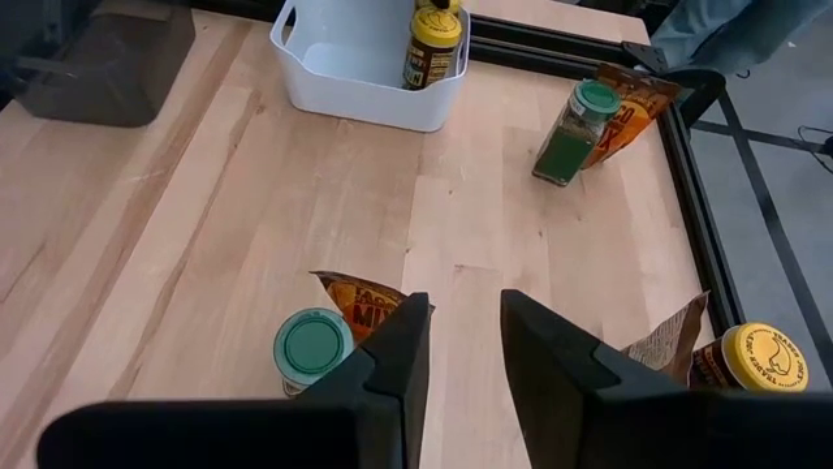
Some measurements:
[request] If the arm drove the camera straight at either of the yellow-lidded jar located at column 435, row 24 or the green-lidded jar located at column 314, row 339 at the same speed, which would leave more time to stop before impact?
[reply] The yellow-lidded jar.
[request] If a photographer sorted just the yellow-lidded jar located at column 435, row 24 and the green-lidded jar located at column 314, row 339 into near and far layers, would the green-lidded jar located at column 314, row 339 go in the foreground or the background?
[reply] The foreground.
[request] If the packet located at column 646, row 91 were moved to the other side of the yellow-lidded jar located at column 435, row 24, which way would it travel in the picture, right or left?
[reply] Left.
